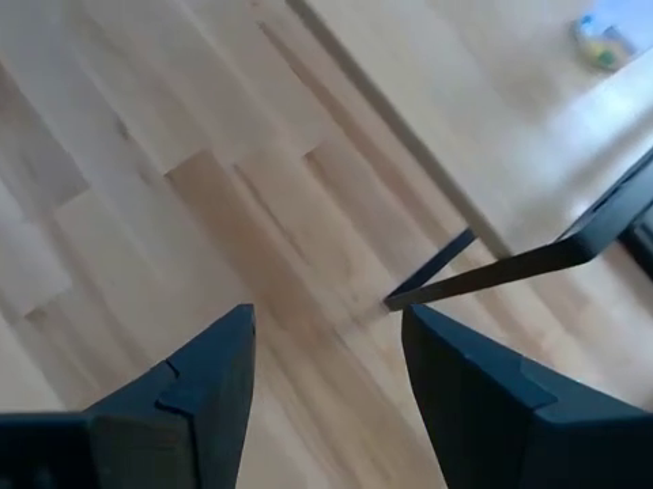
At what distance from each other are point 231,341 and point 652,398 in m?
0.41

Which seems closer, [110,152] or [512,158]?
[512,158]

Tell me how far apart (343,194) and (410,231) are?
6.0 centimetres

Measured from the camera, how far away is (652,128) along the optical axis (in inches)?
8.96

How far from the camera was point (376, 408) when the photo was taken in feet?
1.01

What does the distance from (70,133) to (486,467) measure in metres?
0.32

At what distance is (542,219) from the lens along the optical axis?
195 mm

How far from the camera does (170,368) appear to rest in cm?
6.9

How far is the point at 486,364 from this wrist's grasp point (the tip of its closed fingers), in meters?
0.04

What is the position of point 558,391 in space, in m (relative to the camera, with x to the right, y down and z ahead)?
(0.034, 0.022, 0.066)

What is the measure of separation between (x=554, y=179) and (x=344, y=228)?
0.522 feet

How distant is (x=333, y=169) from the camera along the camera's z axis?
345 mm

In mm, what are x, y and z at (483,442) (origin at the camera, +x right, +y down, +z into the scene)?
(25, 32, 72)

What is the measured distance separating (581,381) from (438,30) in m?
0.29

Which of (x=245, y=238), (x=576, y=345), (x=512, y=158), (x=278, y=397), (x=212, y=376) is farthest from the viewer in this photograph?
(x=576, y=345)

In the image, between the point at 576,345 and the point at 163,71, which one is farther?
the point at 576,345

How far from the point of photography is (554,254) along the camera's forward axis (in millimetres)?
166

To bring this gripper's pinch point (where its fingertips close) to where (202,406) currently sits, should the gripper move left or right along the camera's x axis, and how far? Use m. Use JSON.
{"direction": "left", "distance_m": 0.020}

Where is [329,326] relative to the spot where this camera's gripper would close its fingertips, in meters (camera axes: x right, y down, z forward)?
(-0.001, 0.039, 0.203)

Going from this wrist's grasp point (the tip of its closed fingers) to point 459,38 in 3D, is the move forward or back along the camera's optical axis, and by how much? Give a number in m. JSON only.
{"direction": "forward", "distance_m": 0.101}

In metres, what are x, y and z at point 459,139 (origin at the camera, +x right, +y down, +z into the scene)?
(0.057, -0.046, 0.195)

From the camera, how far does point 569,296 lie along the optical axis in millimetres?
374

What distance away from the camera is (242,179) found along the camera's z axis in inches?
12.66

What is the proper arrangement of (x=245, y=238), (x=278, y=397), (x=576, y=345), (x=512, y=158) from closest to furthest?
(x=512, y=158) → (x=278, y=397) → (x=245, y=238) → (x=576, y=345)

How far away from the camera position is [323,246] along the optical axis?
0.33 m

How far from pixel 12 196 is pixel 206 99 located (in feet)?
0.49

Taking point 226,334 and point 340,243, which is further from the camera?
point 340,243
